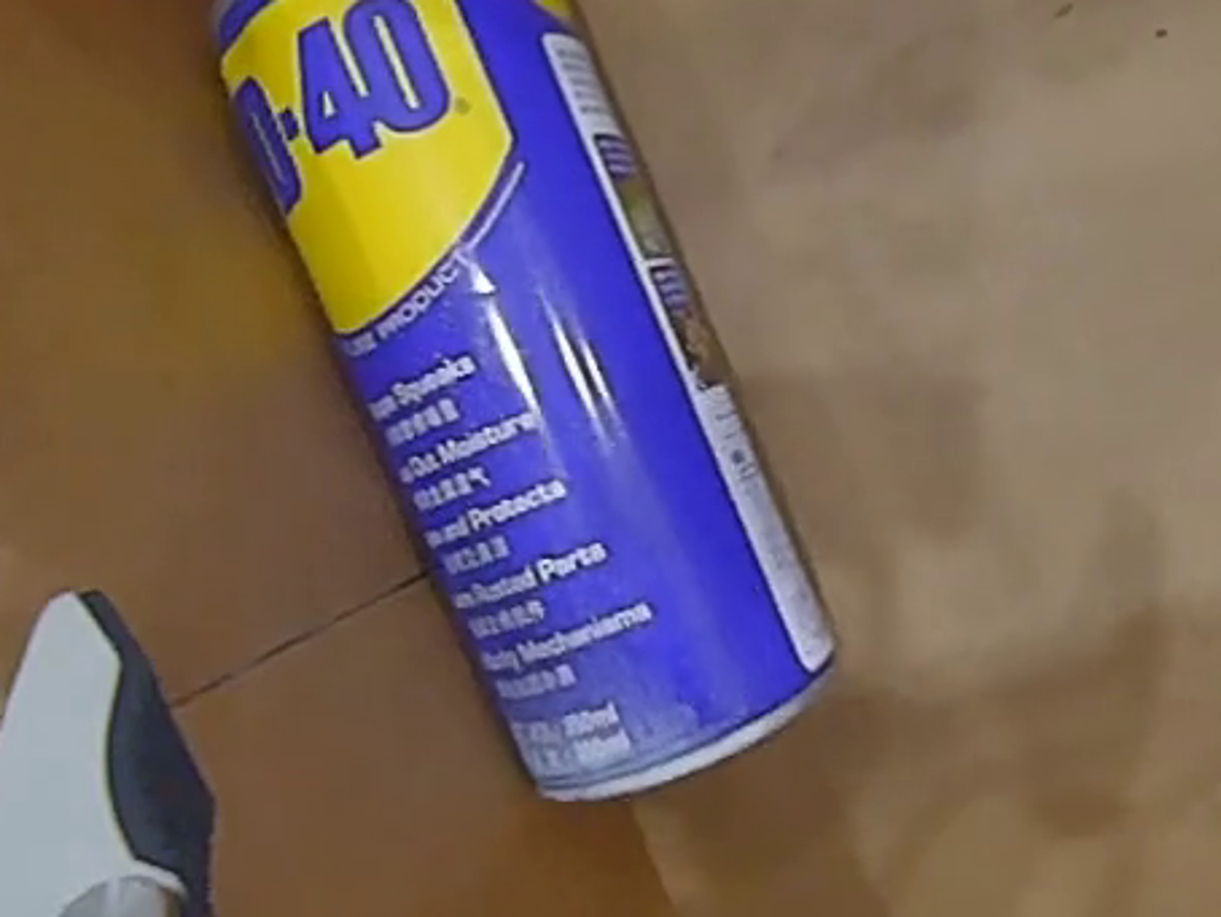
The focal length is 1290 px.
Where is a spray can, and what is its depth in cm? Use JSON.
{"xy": [498, 353], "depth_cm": 22.0}
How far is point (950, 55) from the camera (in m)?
0.26
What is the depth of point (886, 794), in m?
0.29
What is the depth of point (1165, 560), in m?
0.27
